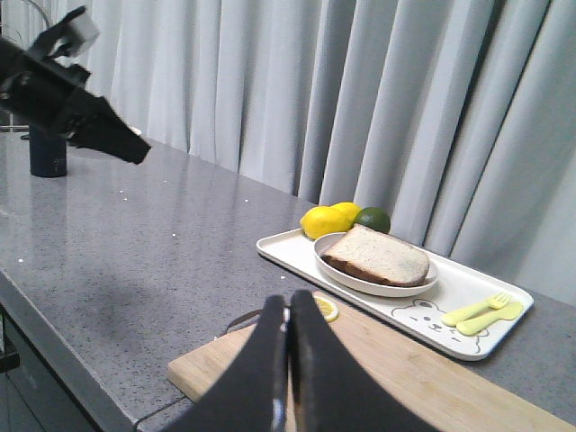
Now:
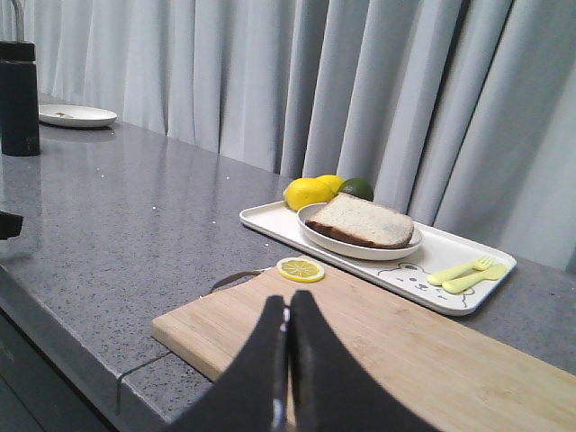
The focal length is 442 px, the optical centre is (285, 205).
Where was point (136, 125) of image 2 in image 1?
[159, 141]
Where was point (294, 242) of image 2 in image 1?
[309, 276]
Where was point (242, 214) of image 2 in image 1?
[259, 244]
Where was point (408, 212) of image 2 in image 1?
[425, 241]
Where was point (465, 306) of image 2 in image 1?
[479, 350]
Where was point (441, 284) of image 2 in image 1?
[455, 325]
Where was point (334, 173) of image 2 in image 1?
[351, 200]
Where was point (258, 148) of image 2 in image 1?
[277, 170]
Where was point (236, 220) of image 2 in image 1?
[253, 249]
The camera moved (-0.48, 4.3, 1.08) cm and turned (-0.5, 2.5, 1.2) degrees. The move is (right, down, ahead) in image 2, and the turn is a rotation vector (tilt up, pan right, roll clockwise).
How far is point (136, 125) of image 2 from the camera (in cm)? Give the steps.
Match in image 1: (159, 141)
Lens distortion: small
With the camera's turn undone = (159, 141) rotated by (0.5, -2.5, -1.2) degrees = (136, 139)
Shift in y = 139 − 125 = 14 px
Pixels from centre = 139 − 205 = -66 px
Depth = (focal length × move down − pixels from centre × move ahead) ÷ shift = (442 × 4.3 − (-66) × 1.08) ÷ 14 = (1900.6 − (-71.28)) ÷ 14 = 1971.88 ÷ 14 = 140.8 cm
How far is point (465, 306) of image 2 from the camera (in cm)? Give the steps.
Match in image 1: (479, 350)
Lens distortion: small
With the camera's turn undone = (479, 350) rotated by (0.5, -2.5, -1.2) degrees = (459, 339)
Shift in y = 339 − 306 = 33 px
Pixels from centre = 339 − 205 = 134 px
Depth = (focal length × move down − pixels from centre × move ahead) ÷ shift = (442 × 4.3 − 134 × 1.08) ÷ 33 = (1900.6 − 144.72) ÷ 33 = 1755.88 ÷ 33 = 53.2 cm
